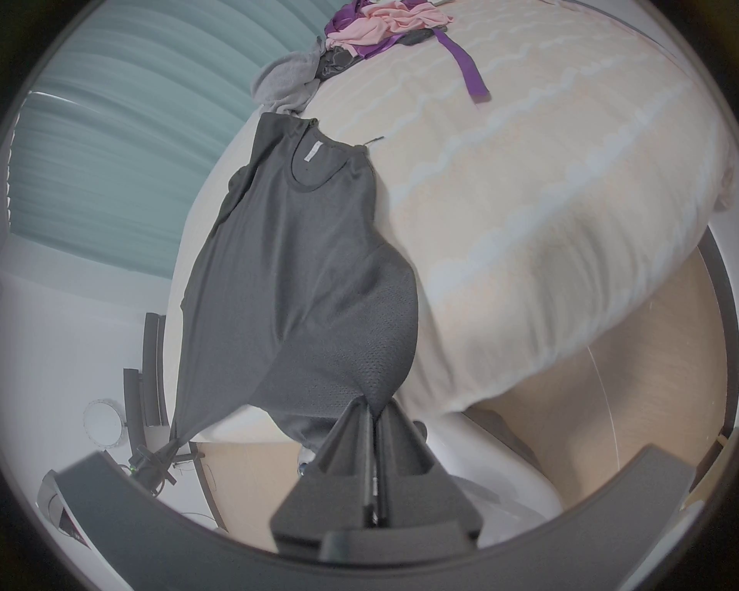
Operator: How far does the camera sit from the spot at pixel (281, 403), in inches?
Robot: 5.3 inches.
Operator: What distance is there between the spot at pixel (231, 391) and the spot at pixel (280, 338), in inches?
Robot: 5.0 inches.
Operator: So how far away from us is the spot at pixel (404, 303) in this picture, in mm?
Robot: 108 millimeters.
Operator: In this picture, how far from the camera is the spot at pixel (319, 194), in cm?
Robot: 18.6 centimeters.
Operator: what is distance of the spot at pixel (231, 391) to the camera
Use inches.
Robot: 7.8 inches.
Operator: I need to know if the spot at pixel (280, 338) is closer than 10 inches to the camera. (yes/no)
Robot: Yes.
